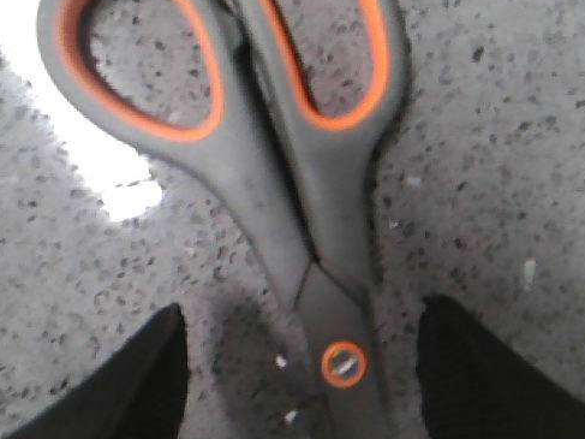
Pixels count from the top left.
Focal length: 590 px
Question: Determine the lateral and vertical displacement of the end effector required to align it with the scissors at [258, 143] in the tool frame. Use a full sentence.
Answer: Aligning the claw with the scissors at [258, 143] in the end effector's frame takes 1.2 cm to the left and 3.3 cm up.

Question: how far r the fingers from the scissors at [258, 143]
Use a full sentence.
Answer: The scissors at [258, 143] is located 4.6 cm from the end effector's fingertips.

